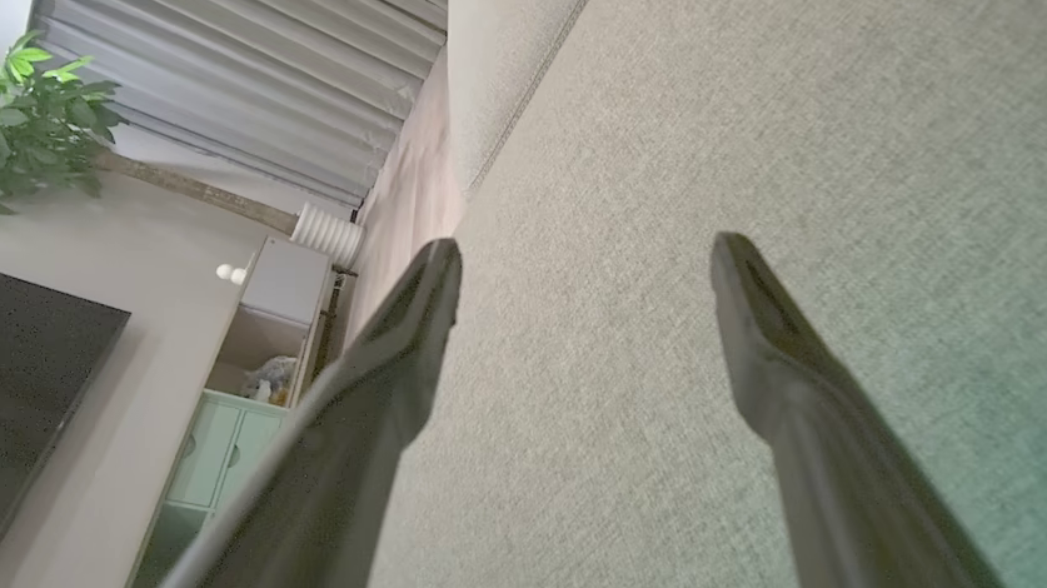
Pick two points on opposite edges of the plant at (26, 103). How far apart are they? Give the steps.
Actual size ≈ 70.8 cm
Opposite edges: (14, 44), (45, 189)
Size in the image = √((45 - 14)² + (189 - 44)²) = 148 px
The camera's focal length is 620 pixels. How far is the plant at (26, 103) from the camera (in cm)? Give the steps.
Distance from the camera = focal length · actual size / size in the image = 620 · 70.8 / 148 = 296.6 cm
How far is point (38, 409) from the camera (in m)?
2.171
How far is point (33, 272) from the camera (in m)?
2.669
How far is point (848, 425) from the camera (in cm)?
6.9
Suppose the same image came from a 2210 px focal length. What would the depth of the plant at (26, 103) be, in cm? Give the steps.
Distance from the camera = focal length · actual size / size in the image = 2210 · 70.8 / 148 = 1057.2 cm
